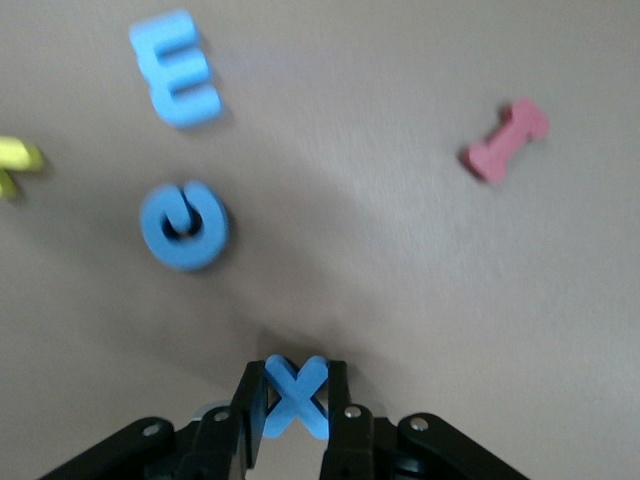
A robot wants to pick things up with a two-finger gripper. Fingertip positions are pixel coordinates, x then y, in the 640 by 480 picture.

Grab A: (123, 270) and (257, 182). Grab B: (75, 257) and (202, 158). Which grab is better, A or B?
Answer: A

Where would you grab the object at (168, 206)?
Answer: [[170, 159], [204, 292]]

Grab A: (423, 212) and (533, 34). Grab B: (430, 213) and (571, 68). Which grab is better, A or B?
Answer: B

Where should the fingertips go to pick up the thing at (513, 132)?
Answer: [[456, 181], [546, 103]]

